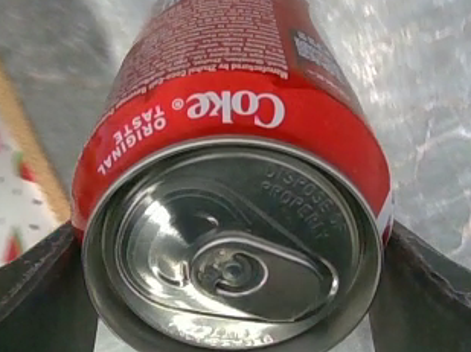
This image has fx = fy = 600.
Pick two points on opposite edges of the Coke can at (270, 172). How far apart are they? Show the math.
True size ≈ 6.3 cm
Edge pixels: (75, 172), (389, 172)
Size in the image = 389 - 75 = 314 px
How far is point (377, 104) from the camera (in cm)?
31.7
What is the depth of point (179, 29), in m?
0.137
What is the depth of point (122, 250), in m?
0.115
